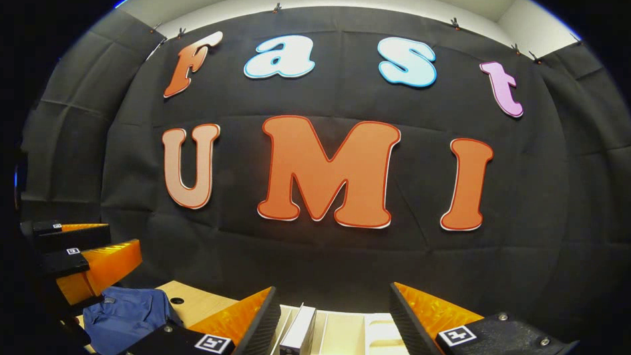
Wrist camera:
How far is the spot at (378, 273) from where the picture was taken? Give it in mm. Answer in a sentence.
Relative to the camera, the spot at (378, 273) sits at a depth of 529 mm.
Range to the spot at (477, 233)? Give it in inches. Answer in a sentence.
From the lens, the spot at (477, 233) is about 18.9 in away.
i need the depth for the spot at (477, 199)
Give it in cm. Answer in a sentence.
The z-distance from the camera to the spot at (477, 199) is 48.0 cm.
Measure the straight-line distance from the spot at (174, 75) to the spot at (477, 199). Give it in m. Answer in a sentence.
The distance of the spot at (174, 75) from the spot at (477, 199) is about 1.177 m.
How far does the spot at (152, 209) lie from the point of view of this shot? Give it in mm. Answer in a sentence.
In camera coordinates, the spot at (152, 209) has a depth of 647 mm.
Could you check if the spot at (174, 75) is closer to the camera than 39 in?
yes
